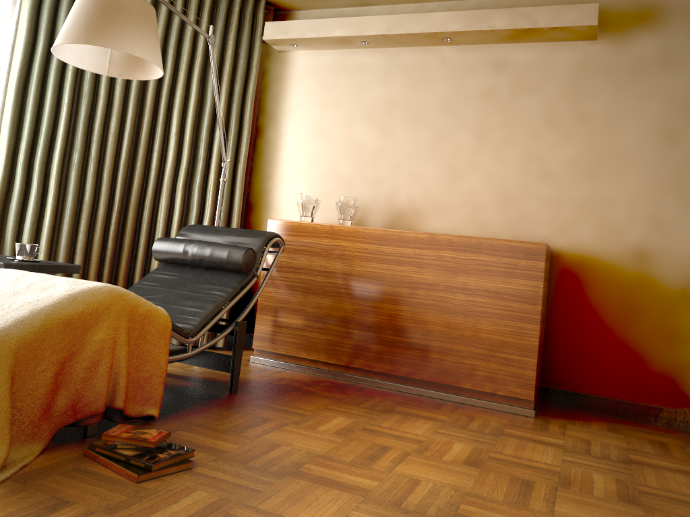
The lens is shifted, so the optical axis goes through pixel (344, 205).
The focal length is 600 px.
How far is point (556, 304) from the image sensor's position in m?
3.47

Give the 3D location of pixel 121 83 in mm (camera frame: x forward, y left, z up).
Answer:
(3843, 1442, 788)

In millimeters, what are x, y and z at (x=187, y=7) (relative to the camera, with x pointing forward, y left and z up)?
(4067, 1075, 1349)

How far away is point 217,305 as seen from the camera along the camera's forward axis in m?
2.75

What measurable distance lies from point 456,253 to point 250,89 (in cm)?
190

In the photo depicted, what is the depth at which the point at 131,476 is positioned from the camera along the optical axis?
170 centimetres

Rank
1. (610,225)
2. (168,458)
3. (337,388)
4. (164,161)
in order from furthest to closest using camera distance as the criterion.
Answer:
(164,161) > (610,225) > (337,388) > (168,458)

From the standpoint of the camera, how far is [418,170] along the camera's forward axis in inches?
153

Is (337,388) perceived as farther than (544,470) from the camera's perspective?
Yes

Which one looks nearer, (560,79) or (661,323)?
(661,323)

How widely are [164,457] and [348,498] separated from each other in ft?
1.85

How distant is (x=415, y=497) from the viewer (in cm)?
180

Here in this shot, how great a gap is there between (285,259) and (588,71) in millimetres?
2160

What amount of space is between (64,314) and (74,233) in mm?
2031

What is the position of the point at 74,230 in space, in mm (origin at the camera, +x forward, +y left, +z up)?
(3745, 1702, -161)

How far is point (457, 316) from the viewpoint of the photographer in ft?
10.6

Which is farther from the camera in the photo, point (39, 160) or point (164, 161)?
point (164, 161)

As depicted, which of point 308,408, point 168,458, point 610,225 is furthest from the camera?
point 610,225

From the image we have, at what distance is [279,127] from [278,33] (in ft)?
2.15

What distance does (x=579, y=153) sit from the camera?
353 cm

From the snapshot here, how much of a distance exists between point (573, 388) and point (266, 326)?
1.83 m

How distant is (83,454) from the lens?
186cm

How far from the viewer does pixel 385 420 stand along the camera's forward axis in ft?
8.74
